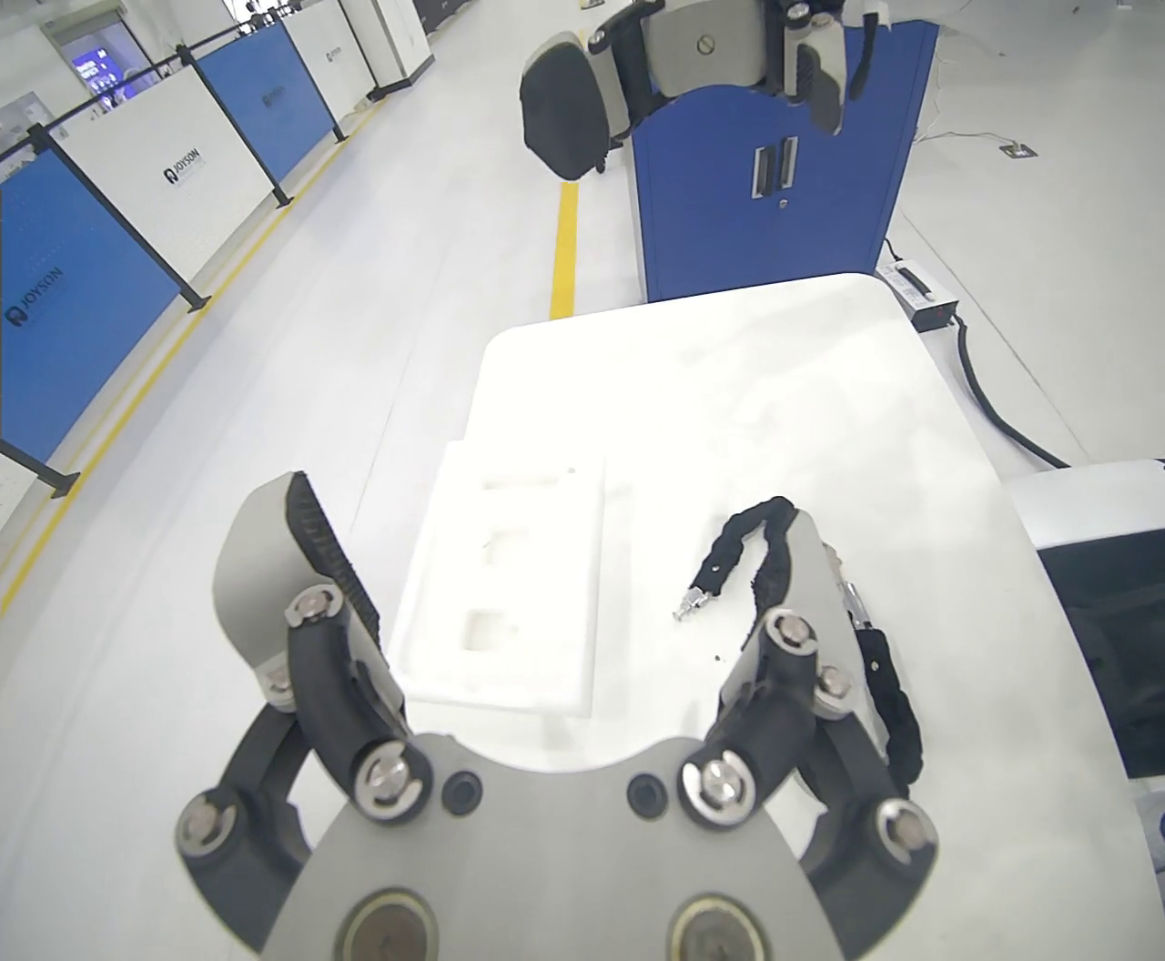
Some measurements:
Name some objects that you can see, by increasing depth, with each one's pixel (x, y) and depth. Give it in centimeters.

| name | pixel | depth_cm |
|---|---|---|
| white foam tray | [498, 606] | 43.3 |
| blue metal cabinet | [703, 229] | 108.0 |
| white power supply box | [928, 305] | 119.1 |
| white barrier panel | [168, 158] | 257.1 |
| blue barrier panel | [259, 77] | 322.3 |
| white barrier panel | [320, 33] | 382.9 |

